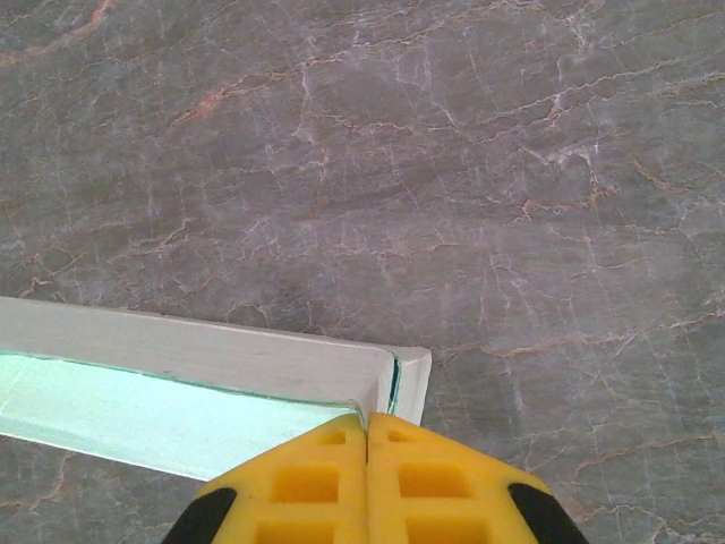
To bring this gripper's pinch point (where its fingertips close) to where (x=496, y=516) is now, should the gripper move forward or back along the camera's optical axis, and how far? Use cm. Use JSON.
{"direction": "back", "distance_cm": 3.6}

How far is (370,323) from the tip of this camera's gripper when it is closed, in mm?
131

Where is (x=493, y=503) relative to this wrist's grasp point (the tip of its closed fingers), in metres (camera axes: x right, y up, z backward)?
(0.017, 0.003, 0.034)

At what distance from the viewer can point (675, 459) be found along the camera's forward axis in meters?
0.188

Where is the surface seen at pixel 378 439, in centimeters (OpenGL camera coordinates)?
(0.2, -3.0, -7.8)

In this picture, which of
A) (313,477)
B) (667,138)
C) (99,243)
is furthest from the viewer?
(99,243)

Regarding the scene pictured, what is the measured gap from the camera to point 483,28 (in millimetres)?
237

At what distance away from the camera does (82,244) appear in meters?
0.267

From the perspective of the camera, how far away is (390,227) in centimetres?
23.0

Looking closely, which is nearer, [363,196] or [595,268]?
[595,268]

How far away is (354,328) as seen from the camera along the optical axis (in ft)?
0.740

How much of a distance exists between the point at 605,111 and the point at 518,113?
4.1cm

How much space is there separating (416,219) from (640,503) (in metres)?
0.161

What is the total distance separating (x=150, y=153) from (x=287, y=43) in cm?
10.6

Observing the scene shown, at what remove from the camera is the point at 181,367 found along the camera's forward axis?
115 mm

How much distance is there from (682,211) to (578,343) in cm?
7.8

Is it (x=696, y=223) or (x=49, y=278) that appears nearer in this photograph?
(x=696, y=223)

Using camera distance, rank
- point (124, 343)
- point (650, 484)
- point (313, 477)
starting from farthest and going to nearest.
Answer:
point (650, 484)
point (124, 343)
point (313, 477)

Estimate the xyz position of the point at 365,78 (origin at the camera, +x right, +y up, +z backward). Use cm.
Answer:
(-0.1, 10.6, -24.6)

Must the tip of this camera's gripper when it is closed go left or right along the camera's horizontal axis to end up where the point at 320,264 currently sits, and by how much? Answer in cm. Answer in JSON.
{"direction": "left", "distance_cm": 2.5}

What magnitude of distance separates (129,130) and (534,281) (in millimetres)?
253

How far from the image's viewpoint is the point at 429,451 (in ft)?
0.240

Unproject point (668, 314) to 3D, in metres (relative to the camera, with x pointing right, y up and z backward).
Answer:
(0.136, -0.021, -0.197)

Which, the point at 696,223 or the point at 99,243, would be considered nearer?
the point at 696,223

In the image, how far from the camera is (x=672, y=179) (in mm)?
206

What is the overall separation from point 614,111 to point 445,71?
0.286ft

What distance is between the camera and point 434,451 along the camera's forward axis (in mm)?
73
